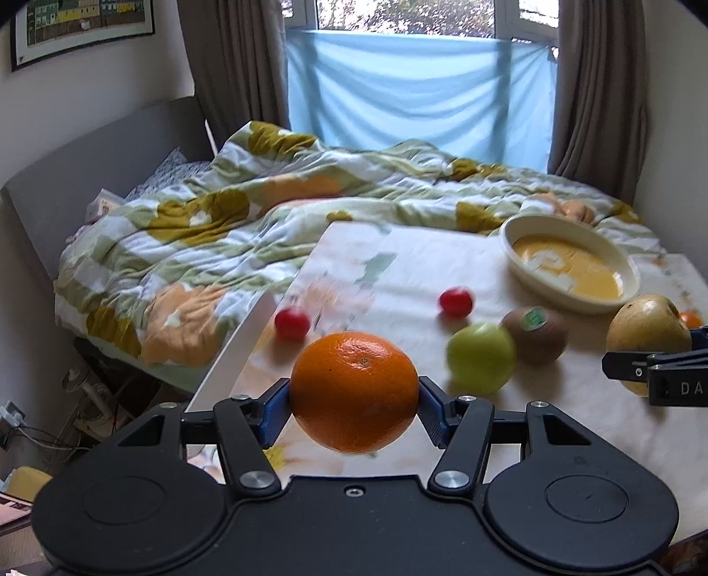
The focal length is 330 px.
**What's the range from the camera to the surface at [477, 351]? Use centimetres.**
22.4 cm

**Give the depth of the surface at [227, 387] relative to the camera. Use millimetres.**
247 mm

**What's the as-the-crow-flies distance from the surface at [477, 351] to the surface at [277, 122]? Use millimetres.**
1518 mm

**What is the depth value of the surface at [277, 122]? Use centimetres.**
134.8 cm

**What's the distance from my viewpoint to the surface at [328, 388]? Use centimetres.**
12.0 cm

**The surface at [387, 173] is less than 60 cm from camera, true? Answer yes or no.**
no

